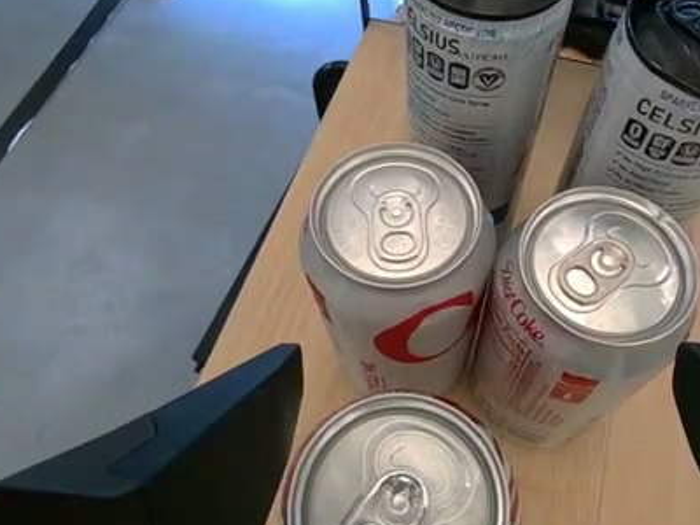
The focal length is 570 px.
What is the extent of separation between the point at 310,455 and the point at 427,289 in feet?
0.188

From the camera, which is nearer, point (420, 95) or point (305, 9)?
point (420, 95)

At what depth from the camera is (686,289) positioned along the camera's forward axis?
15.3 cm

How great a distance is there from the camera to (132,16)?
191.9 cm

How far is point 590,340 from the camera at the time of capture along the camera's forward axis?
149 millimetres

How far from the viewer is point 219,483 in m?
0.078

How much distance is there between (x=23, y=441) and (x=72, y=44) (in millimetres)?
1213

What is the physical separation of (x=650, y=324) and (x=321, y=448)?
9.6cm

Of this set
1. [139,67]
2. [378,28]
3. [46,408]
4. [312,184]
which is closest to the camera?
[312,184]

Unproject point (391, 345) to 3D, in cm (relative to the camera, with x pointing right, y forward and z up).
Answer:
(1.4, 18.6, -2.7)

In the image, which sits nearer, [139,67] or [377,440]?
[377,440]

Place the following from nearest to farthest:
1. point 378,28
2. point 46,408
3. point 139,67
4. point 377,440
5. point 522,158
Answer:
point 377,440, point 522,158, point 378,28, point 46,408, point 139,67

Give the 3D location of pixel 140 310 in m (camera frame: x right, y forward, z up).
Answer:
(-0.486, 1.412, -0.114)

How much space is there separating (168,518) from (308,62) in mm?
1817

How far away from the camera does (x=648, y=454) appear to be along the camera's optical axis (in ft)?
1.231

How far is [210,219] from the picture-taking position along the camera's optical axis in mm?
1519

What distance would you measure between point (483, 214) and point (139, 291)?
1374 mm

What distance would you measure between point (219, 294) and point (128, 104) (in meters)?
0.705

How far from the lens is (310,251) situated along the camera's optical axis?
17.7cm

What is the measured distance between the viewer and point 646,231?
16.3 cm

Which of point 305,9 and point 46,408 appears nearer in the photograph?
point 46,408

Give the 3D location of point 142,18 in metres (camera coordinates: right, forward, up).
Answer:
(-0.651, 1.911, 0.779)

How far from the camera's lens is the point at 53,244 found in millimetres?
1526
